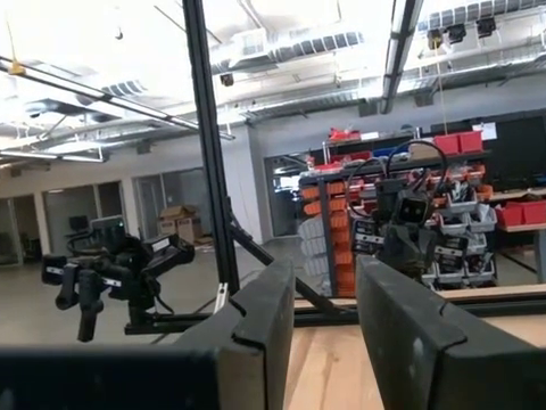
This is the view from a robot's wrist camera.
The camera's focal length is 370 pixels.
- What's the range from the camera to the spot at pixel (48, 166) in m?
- Around 5.27 meters
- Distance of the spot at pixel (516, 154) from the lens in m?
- Around 4.03 meters
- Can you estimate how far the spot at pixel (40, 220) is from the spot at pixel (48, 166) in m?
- Around 0.76 meters
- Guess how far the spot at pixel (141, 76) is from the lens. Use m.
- Around 4.13 meters
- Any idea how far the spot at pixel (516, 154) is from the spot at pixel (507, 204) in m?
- Around 2.25 meters
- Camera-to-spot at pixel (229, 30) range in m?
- Around 3.58 meters
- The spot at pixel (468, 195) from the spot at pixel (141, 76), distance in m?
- Around 3.56 meters
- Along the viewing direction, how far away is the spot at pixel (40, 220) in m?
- Around 5.21 meters
